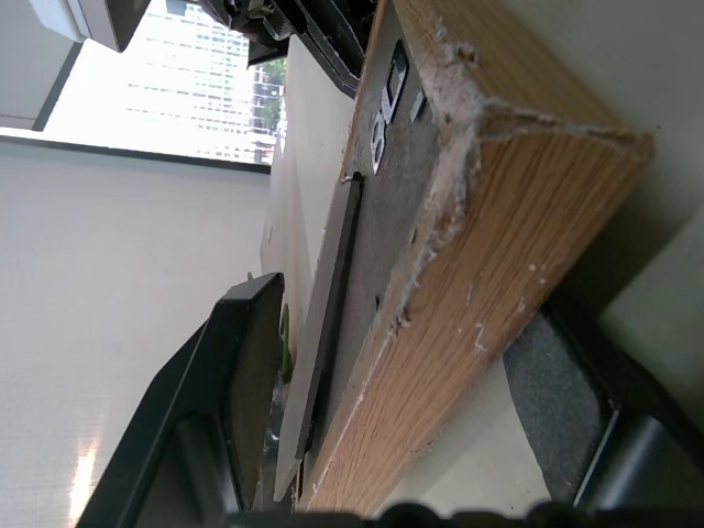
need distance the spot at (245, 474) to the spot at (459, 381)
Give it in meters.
0.041 m

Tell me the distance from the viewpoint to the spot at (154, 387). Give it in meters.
0.065 m

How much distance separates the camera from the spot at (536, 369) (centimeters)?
7.7 cm

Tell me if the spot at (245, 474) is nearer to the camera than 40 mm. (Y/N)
N

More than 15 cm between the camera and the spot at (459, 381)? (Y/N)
N

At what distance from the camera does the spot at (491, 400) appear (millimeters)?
101 mm

